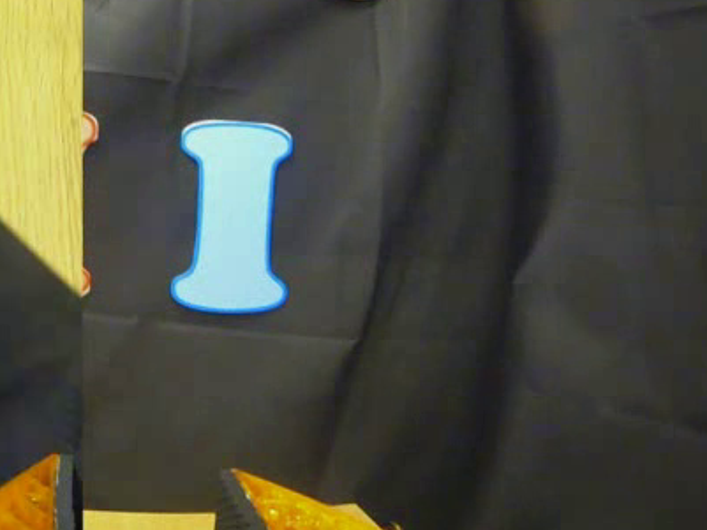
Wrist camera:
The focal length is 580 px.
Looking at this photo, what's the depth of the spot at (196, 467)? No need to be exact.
approx. 32 inches

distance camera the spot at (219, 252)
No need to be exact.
approx. 33 inches

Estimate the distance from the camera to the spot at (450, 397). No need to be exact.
approx. 40 inches

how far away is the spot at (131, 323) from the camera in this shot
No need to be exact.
approx. 32 inches

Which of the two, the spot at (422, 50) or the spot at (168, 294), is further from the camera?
the spot at (422, 50)

